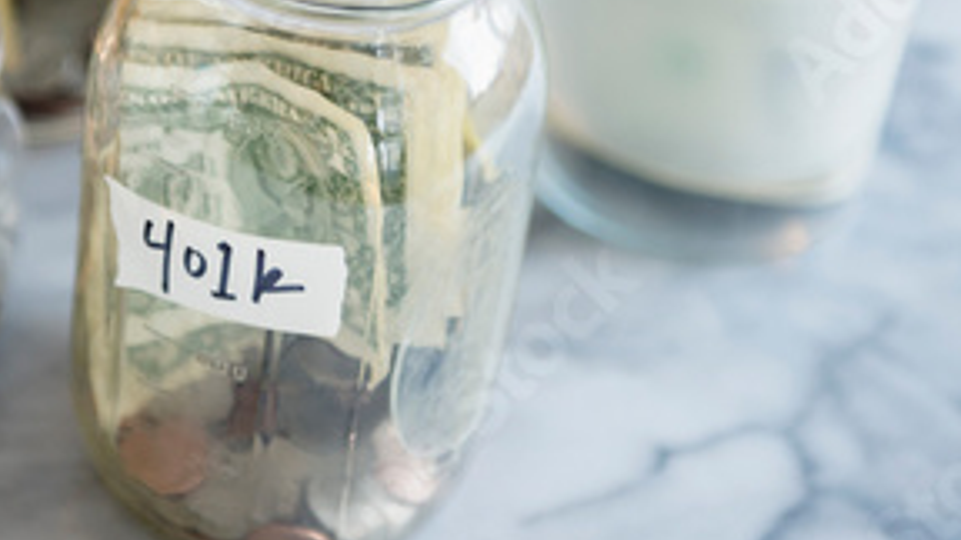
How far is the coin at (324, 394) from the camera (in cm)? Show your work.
Edge pixels: (324, 341), (324, 452)
Actual size ≈ 3.3 cm
Size in pixels = 452 − 341 = 111 px
Focal length ≈ 1760 px
Distance = focal length × actual size ÷ size in pixels = 1760 × 3.3 ÷ 111 = 52.3 cm
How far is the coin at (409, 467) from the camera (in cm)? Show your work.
Edge pixels: (372, 436), (436, 495)
Actual size ≈ 2.8 cm
Size in pixels = √((436 − 372)² + (495 − 436)²) = 87 px
Distance = focal length × actual size ÷ size in pixels = 1760 × 2.8 ÷ 87 = 56.6 cm
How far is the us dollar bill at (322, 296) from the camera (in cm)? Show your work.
Edge pixels: (114, 188), (463, 188)
Actual size ≈ 10.0 cm
Size in pixels = 463 − 114 = 349 px
Distance = focal length × actual size ÷ size in pixels = 1760 × 10.0 ÷ 349 = 50.4 cm
